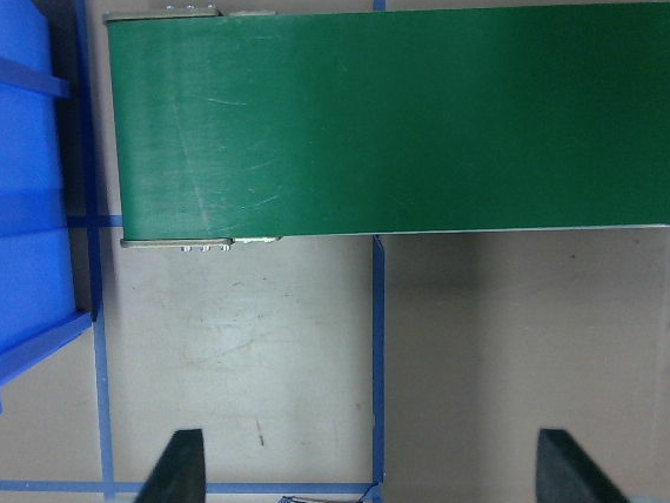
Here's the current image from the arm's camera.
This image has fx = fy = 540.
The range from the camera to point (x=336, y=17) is 0.36 m.
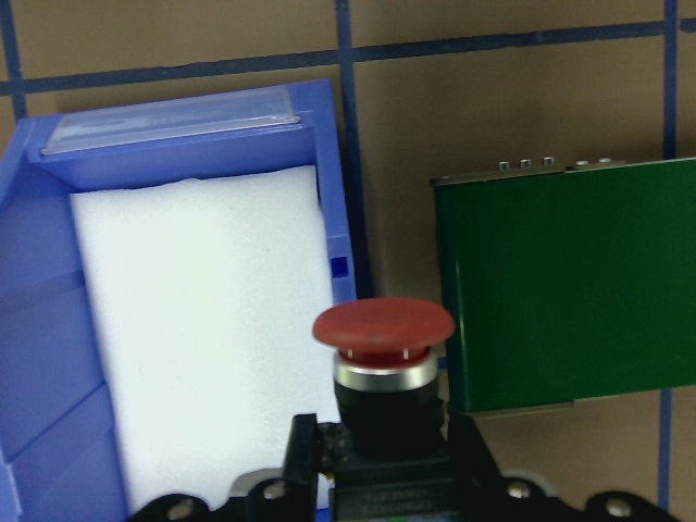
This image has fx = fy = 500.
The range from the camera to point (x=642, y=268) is 0.32 m.
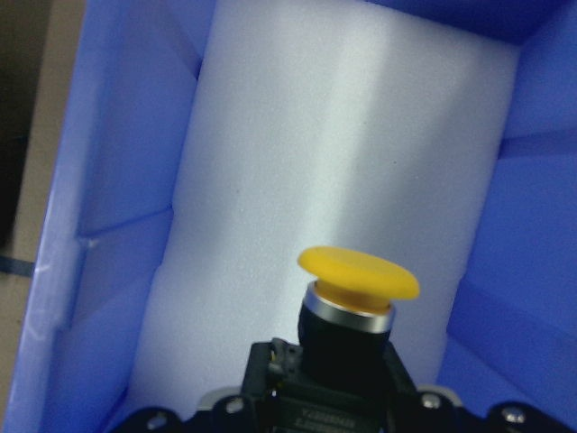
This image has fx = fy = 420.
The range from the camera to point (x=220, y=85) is 0.23 m.
